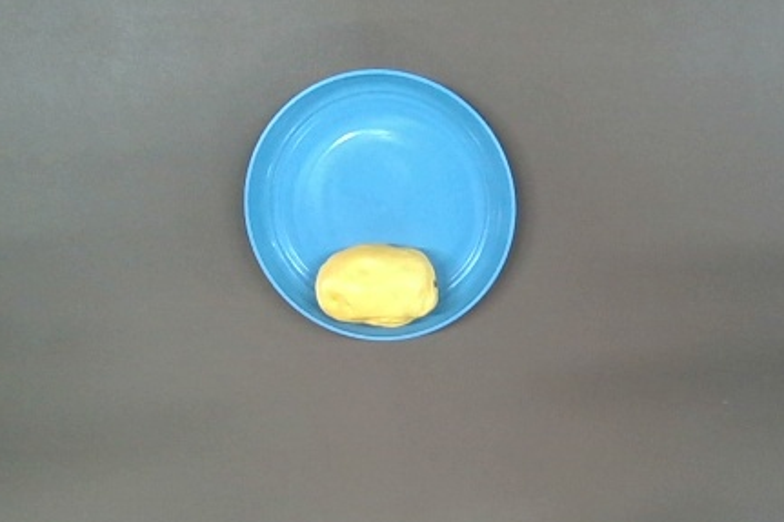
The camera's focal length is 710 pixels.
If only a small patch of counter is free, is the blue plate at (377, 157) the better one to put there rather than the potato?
no
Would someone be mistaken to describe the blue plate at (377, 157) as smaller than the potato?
yes
